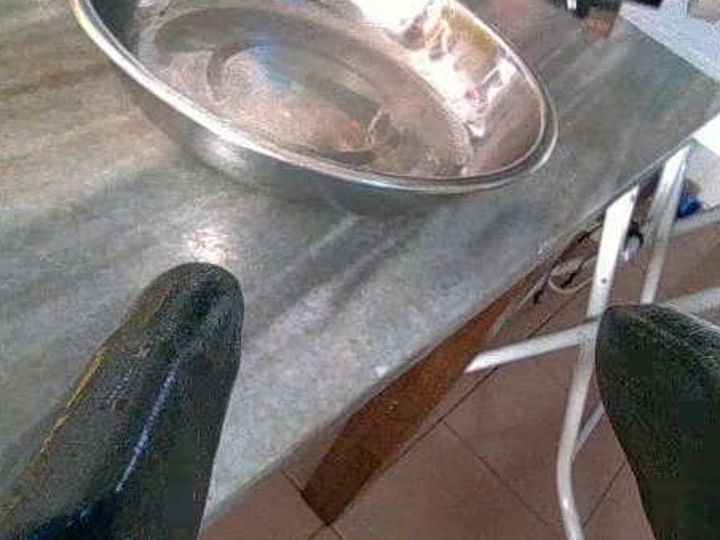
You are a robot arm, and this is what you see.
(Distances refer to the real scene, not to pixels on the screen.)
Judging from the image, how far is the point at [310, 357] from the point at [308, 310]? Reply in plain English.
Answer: approx 0.014m
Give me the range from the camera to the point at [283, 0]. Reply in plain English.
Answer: About 0.249m.
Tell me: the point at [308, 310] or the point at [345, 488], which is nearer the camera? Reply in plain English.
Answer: The point at [308, 310].
